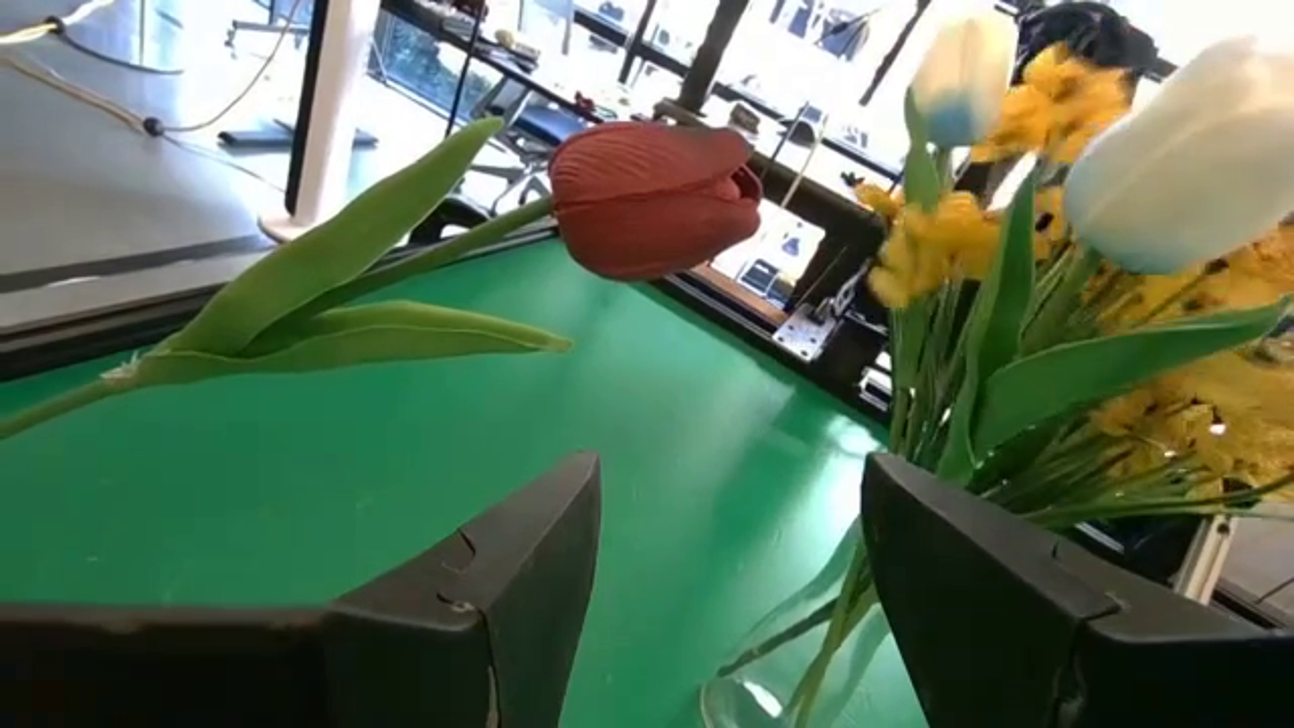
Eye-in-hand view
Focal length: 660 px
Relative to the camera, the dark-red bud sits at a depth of 5.0 in.
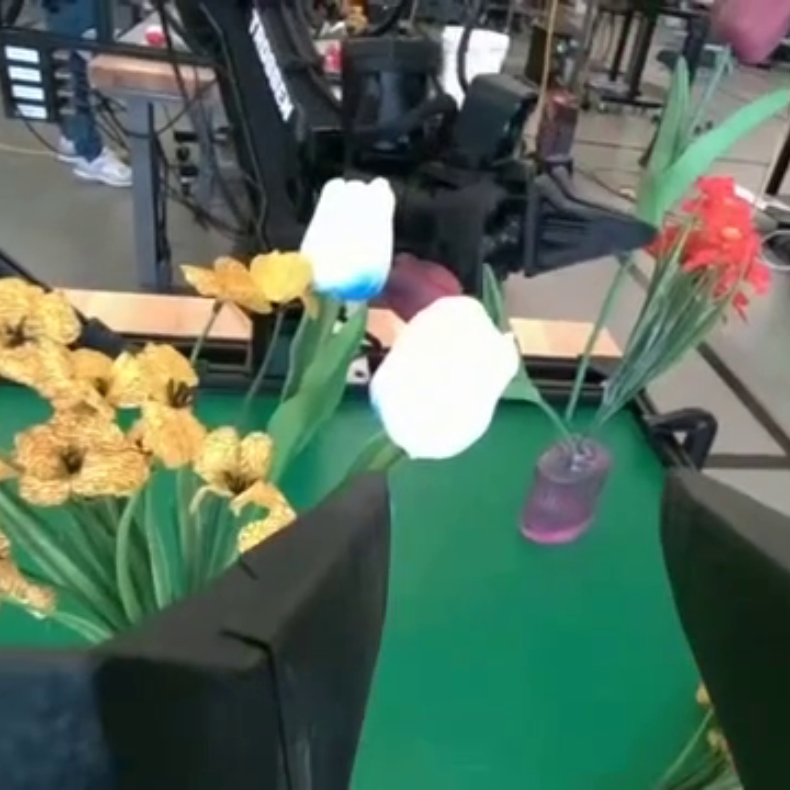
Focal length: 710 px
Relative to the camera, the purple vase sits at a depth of 21.4 in.
